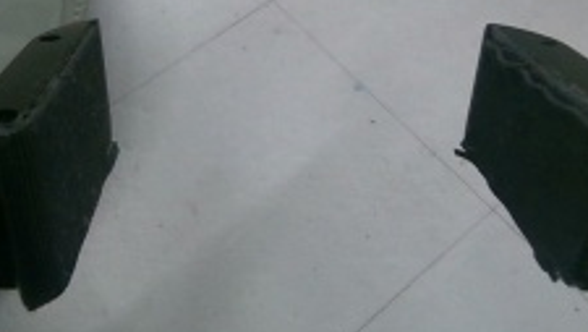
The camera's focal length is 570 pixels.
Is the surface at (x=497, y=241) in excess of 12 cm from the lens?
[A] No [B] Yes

B

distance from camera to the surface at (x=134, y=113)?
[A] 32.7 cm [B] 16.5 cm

B

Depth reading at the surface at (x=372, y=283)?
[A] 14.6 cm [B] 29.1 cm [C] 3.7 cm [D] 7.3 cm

A

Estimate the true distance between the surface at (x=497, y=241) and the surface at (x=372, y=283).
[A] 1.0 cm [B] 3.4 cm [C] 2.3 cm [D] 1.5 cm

B

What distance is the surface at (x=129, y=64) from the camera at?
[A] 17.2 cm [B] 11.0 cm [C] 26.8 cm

A

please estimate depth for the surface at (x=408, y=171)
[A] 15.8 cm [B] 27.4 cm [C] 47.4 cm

A

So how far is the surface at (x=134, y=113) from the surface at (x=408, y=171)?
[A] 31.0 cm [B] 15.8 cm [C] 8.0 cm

C

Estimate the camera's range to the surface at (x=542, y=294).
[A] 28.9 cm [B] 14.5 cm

B

